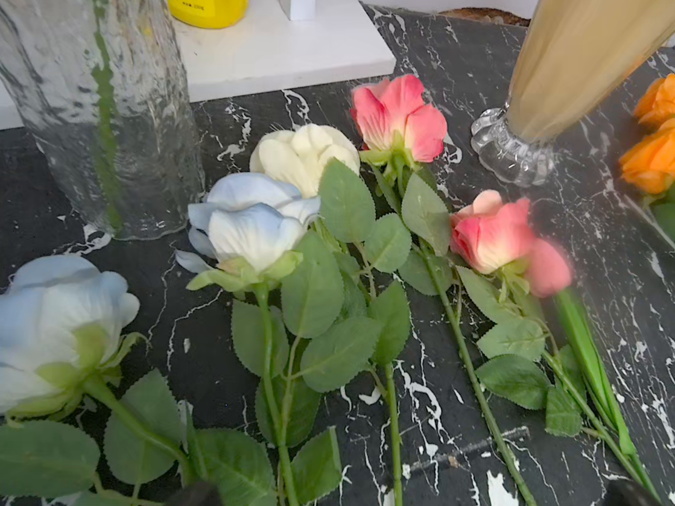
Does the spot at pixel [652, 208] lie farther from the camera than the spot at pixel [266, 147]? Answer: yes
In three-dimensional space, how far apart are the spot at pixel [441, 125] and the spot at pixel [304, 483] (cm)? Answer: 26.8 centimeters
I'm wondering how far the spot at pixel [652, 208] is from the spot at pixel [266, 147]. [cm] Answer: 40.4 centimeters
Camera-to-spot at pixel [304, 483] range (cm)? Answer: 22.4 centimeters
